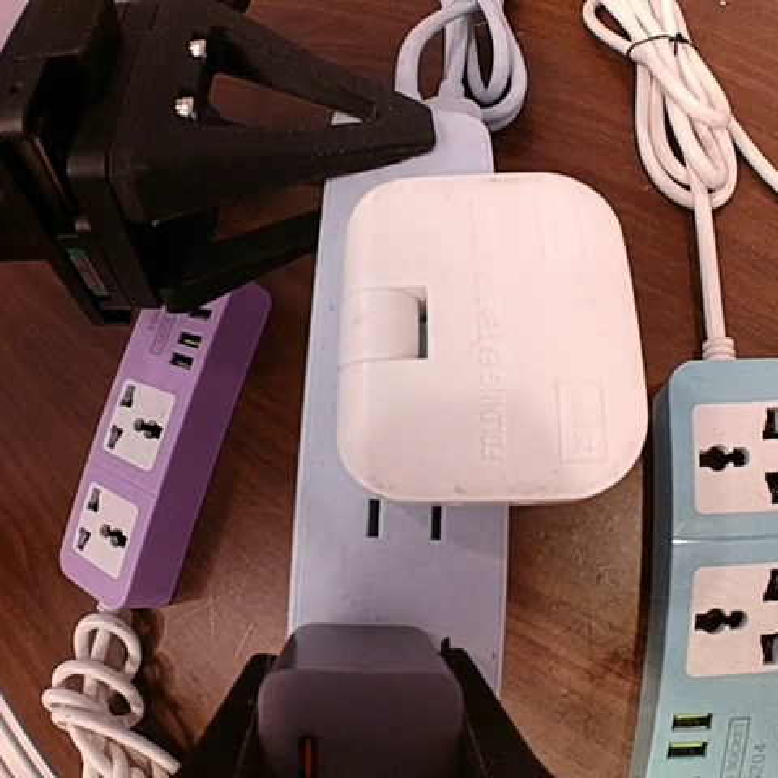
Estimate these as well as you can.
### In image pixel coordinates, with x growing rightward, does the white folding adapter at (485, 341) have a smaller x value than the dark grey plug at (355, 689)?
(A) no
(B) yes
A

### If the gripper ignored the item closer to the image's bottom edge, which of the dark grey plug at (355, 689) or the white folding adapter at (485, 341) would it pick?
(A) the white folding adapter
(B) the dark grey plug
A

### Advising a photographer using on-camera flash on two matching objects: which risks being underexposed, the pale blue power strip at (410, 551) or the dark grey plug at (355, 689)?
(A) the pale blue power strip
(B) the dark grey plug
A

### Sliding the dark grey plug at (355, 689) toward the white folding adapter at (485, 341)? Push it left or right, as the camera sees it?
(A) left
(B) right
B

